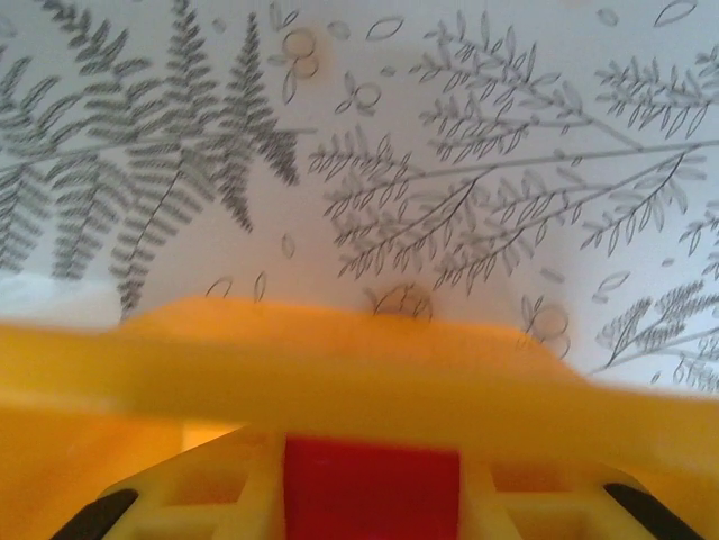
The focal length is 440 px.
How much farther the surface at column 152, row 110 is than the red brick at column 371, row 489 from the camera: 4.9 centimeters.
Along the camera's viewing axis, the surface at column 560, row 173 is 12.6 centimeters out.
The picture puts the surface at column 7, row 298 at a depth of 13.3 centimeters.
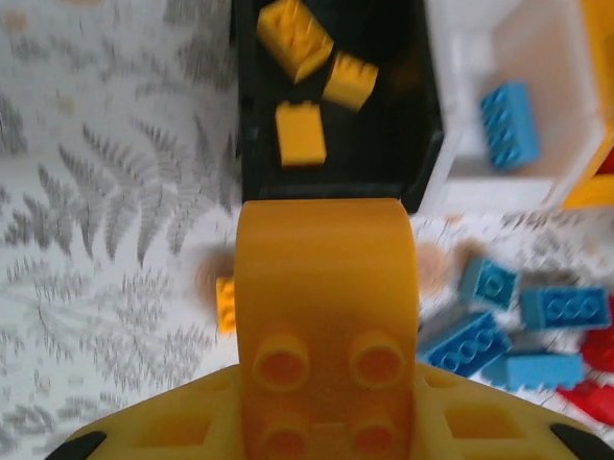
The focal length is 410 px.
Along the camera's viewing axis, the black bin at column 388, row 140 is 29.8 centimeters out.
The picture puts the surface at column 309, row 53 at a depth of 29.6 centimeters.
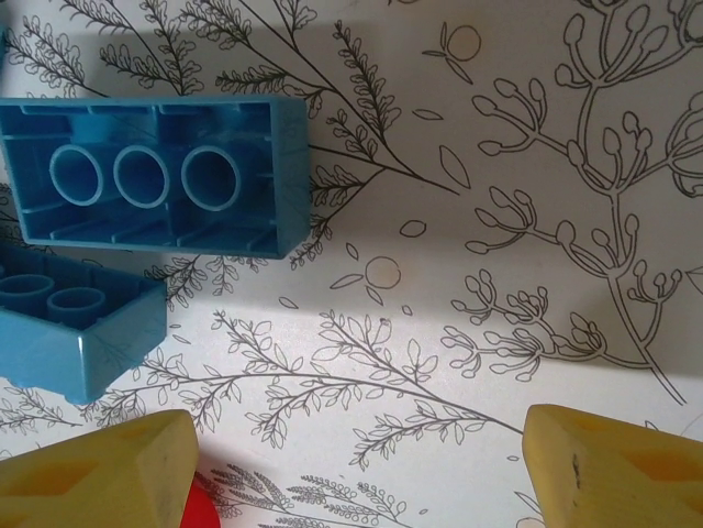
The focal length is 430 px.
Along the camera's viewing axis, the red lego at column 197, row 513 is 13.2 centimeters out.
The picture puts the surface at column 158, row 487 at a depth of 7.8 centimeters.
